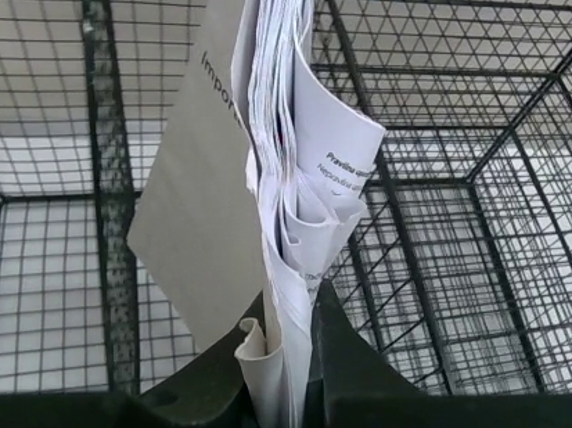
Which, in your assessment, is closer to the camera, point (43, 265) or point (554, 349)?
point (43, 265)

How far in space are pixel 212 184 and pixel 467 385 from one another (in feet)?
0.996

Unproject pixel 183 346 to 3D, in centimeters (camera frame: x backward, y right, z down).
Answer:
(-38.4, -7.1, 9.2)

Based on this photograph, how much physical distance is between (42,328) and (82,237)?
72mm

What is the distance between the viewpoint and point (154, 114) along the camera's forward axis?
443mm

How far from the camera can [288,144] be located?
0.097 m

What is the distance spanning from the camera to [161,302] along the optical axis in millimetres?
396

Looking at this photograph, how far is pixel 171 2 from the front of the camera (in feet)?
1.199

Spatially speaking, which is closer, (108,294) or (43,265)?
(108,294)

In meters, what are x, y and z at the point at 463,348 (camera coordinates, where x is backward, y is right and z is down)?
(-0.419, 0.139, 0.105)

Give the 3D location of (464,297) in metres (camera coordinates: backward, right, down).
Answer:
(-0.441, 0.147, 0.068)

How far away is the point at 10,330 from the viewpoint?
1.213 ft

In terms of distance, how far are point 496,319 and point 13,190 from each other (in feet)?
1.271

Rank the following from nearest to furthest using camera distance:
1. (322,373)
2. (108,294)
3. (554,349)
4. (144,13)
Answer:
(322,373) → (108,294) → (144,13) → (554,349)

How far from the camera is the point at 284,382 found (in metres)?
0.082

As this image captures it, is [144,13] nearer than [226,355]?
No

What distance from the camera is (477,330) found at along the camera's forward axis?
429 millimetres

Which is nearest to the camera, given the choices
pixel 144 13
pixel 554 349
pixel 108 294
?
pixel 108 294

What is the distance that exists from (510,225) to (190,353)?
30.3 centimetres

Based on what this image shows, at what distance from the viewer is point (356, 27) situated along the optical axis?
38.6 centimetres

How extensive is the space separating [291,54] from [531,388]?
0.403 m

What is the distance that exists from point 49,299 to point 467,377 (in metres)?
0.309

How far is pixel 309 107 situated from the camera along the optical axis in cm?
9.6
